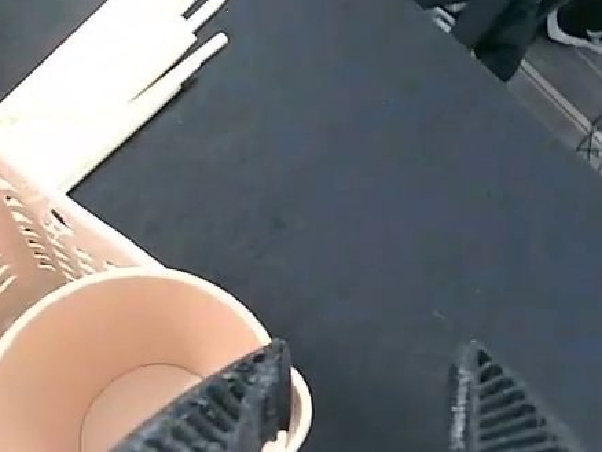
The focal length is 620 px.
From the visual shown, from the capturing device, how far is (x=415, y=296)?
38.8 centimetres

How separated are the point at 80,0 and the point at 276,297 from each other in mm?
216

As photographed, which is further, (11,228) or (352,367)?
(352,367)

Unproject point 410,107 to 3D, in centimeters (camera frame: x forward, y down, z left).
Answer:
(43.8, -8.3, -7.7)

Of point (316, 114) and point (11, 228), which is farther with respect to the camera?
point (316, 114)

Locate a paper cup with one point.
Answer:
(79, 375)

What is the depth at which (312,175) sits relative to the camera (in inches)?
15.70

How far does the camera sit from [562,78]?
1.637 meters

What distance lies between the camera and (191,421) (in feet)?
0.339

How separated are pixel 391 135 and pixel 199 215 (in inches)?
5.69

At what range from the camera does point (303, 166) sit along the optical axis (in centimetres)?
39.9

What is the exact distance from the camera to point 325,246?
1.258 feet

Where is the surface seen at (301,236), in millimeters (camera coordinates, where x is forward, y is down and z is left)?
(382, 7, 0)

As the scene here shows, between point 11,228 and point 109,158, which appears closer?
point 11,228

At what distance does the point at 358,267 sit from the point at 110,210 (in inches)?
5.80

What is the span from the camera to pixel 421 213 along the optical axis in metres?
0.410

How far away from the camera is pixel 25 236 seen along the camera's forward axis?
262 millimetres

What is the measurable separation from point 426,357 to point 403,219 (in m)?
0.092
